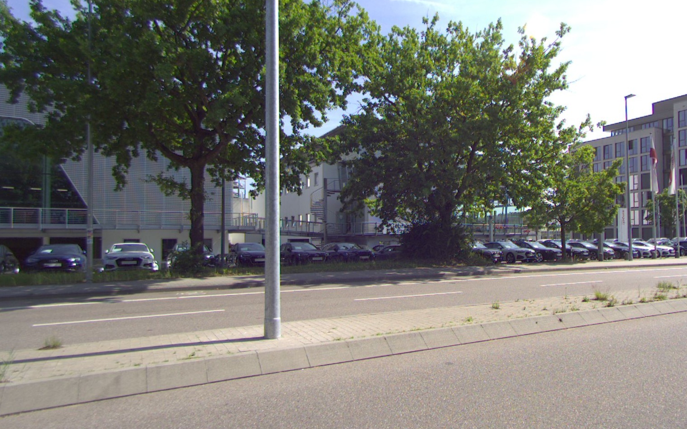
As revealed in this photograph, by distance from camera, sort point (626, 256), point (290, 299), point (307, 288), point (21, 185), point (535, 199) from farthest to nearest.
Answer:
point (21, 185), point (626, 256), point (535, 199), point (307, 288), point (290, 299)

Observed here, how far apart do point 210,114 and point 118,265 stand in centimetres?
875

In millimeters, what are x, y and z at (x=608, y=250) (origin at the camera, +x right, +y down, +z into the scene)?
(19442, 2546, 31203)

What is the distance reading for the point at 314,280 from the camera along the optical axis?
49.7 feet

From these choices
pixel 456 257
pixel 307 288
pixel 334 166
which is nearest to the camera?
pixel 307 288

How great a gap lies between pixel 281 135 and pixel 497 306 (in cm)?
1357

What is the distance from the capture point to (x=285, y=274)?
52.1 feet

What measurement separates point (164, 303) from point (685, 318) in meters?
9.70

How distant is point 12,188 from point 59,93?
6675 centimetres

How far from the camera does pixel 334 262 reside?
64.5ft

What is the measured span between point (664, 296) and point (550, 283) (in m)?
4.45

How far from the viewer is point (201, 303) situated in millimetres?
9485

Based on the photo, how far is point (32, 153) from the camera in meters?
15.9

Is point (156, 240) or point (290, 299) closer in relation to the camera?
point (290, 299)

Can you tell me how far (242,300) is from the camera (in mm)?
9956

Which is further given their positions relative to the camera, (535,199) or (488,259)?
(535,199)

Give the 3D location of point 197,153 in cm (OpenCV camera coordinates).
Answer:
(-545, -221, 1738)

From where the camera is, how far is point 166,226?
34515 millimetres

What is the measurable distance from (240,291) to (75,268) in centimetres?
887

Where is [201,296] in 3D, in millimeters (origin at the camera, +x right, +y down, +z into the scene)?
(-3412, 1914, 11106)

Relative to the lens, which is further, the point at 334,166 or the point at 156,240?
the point at 334,166

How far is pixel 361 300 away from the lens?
30.9 feet

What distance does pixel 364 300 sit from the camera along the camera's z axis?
927cm
